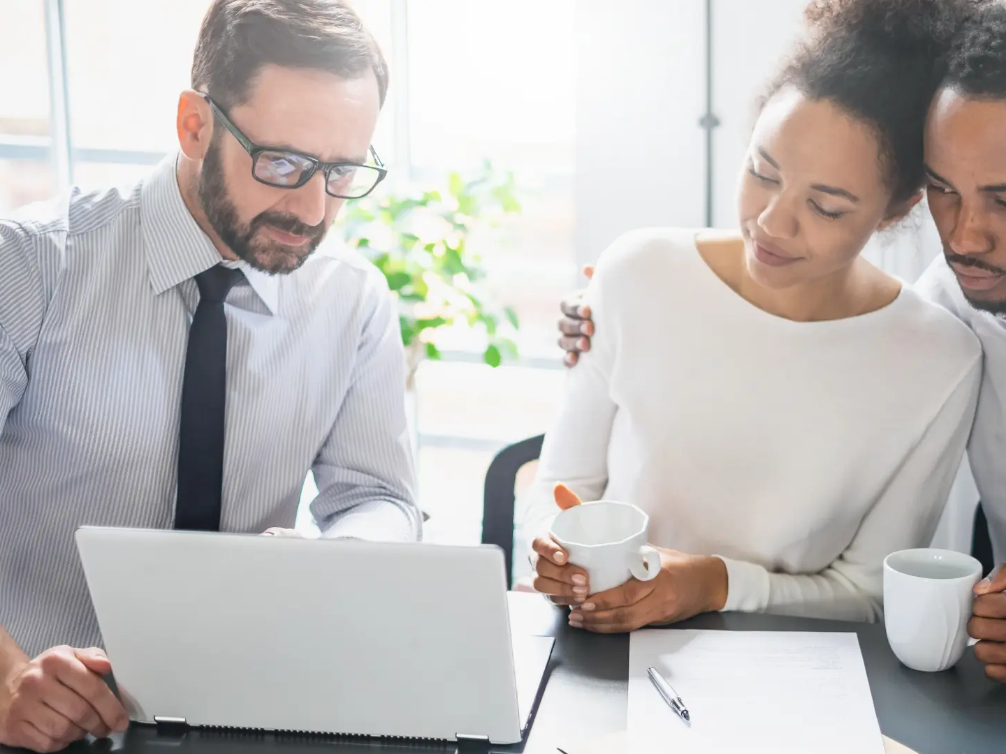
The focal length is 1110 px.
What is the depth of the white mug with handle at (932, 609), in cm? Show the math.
Edge pixels: (932, 548), (932, 672)
Real size across the view ≈ 11.8 cm
Size in the image = 672 - 548 = 124 px
Depth = focal length × real size / size in the image = 1110 × 11.8 / 124 = 105.6 cm
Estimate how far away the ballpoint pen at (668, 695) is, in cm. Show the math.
Edge pixels: (647, 668), (690, 721)
Real size across the view ≈ 6.1 cm
Size in the image = √((690 - 647)² + (721 - 668)²) = 68 px
Depth = focal length × real size / size in the image = 1110 × 6.1 / 68 = 99.6 cm
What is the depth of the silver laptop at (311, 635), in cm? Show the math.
Edge pixels: (98, 623), (551, 650)
Real size across the view ≈ 37.5 cm
Size in the image = √((551 - 98)² + (650 - 623)²) = 454 px
Depth = focal length × real size / size in the image = 1110 × 37.5 / 454 = 91.7 cm
